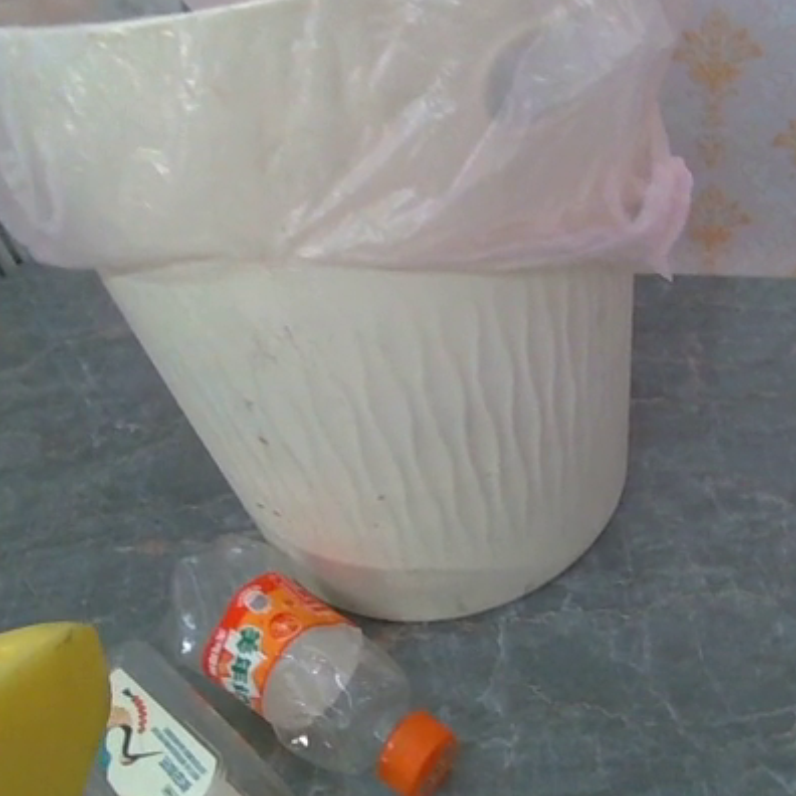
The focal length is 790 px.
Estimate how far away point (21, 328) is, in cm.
69.0
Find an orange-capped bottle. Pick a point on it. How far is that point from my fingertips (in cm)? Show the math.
Where the fingertips would meet: pixel (495, 658), depth ≈ 9.3 cm
Orange-capped bottle: pixel (334, 696), depth ≈ 31.7 cm
Forward = object depth - fingertip depth = 31.7 - 9.3 = 22.4 cm
Right of the fingertips ≈ -6.4 cm
Down from the fingertips ≈ 10.0 cm
Distance = √(forward² + right² + down²) = √(22.4² + (-6.4)² + 10.0²) = 25.4 cm
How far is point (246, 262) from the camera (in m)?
0.236
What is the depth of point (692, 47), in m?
0.522
